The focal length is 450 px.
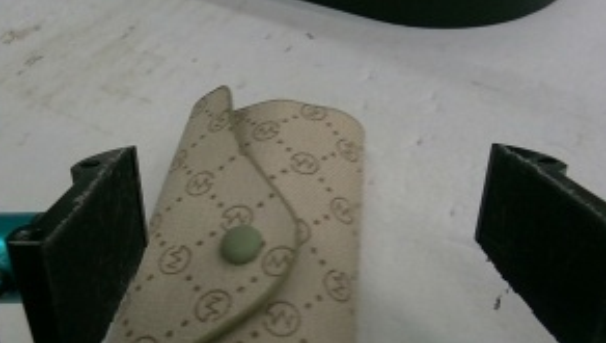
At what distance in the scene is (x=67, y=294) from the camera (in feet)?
0.23

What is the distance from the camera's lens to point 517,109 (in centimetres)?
18.3

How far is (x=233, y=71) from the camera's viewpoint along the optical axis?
8.05 inches

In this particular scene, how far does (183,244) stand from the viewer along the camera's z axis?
0.358 ft

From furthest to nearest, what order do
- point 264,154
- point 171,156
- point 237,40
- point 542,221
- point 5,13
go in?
point 5,13
point 237,40
point 171,156
point 264,154
point 542,221

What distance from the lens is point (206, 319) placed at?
0.10 m

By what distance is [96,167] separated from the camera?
0.300 ft

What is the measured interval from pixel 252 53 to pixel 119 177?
13.4cm

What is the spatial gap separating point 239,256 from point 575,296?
66mm

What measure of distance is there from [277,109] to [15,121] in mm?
122

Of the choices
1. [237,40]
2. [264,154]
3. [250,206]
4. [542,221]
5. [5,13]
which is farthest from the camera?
[5,13]

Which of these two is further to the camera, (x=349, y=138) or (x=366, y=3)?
(x=366, y=3)

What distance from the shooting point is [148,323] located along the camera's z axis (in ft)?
0.32

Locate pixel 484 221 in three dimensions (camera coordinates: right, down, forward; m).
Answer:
(0.043, 0.012, 0.109)

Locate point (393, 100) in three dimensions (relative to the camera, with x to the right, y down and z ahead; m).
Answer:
(0.036, -0.029, 0.188)

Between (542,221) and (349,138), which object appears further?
(349,138)

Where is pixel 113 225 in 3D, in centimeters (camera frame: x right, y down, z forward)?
(-3.8, 1.1, 8.9)

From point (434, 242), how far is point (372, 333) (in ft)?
0.12

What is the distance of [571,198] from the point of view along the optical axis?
0.270ft

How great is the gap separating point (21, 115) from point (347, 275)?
0.16m

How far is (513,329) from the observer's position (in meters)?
0.12

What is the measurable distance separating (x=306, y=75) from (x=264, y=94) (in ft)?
0.07

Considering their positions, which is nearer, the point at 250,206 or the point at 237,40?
the point at 250,206
